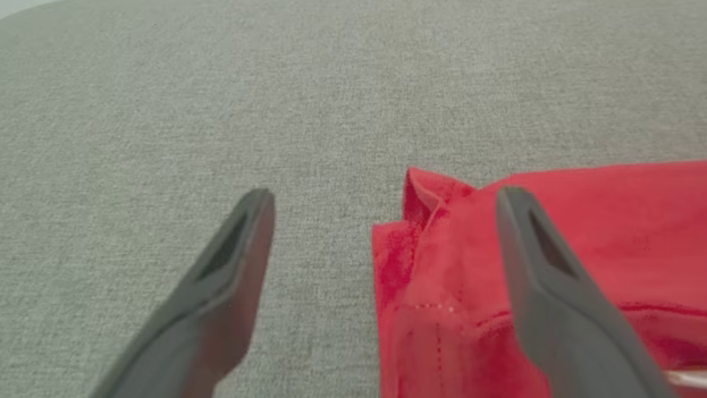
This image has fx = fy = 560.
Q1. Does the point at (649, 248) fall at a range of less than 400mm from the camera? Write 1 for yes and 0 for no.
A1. 1

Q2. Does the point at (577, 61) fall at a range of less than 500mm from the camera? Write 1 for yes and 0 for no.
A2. 1

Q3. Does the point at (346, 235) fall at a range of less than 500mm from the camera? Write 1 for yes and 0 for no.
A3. 1

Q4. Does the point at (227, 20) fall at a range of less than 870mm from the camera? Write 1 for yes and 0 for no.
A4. 1

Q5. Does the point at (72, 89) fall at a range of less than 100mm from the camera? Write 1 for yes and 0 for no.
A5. 0

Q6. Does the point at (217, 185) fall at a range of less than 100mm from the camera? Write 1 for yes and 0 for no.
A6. 0

